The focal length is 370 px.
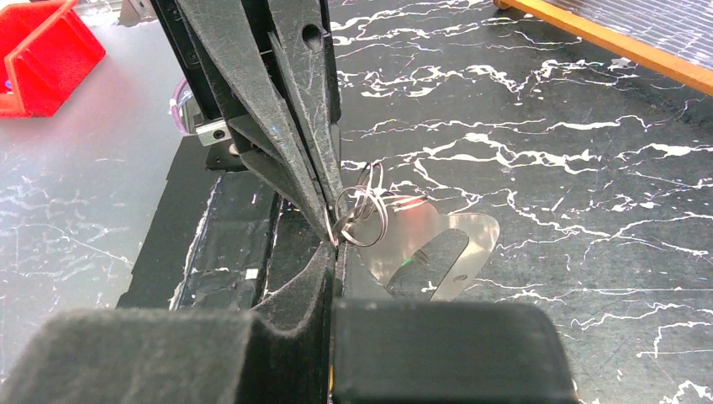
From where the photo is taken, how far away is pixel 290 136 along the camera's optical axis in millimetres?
140

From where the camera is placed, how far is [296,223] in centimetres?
32.3

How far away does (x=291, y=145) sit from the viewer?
0.140 metres

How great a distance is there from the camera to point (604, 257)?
266 millimetres

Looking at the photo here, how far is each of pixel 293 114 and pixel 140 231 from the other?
275mm

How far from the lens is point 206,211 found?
1.134 ft

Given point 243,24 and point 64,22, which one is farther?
point 64,22

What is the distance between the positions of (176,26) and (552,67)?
0.384 metres

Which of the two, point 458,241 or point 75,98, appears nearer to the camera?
point 458,241

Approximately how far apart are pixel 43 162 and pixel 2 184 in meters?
0.047

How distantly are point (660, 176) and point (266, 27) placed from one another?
0.328 meters

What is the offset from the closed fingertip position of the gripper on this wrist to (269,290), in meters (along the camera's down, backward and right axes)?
(0.050, -0.142, -0.062)

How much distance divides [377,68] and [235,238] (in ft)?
0.847

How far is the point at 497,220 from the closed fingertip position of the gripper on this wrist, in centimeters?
19.1

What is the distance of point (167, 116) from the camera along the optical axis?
0.442 m

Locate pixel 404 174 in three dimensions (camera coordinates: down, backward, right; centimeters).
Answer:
(-2.9, -33.8, 4.3)

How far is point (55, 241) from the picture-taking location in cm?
35.4

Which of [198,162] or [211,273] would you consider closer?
[211,273]

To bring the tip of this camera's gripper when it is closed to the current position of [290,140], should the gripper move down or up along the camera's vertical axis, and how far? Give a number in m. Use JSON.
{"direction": "up", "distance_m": 0.042}

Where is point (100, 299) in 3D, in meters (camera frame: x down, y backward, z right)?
(0.080, -0.308, -0.219)

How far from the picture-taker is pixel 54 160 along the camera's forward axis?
42.9 cm

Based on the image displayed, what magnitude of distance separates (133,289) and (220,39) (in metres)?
0.262

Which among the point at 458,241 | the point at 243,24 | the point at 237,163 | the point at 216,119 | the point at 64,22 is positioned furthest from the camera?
the point at 64,22

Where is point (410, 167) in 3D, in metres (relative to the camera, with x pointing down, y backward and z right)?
(-0.035, -0.341, 0.050)

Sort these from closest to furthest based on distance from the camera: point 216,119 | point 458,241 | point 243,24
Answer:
1. point 243,24
2. point 216,119
3. point 458,241

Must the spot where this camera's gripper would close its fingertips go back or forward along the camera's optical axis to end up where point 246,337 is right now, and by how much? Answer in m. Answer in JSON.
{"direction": "back", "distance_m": 0.116}

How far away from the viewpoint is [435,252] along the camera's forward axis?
28.9cm
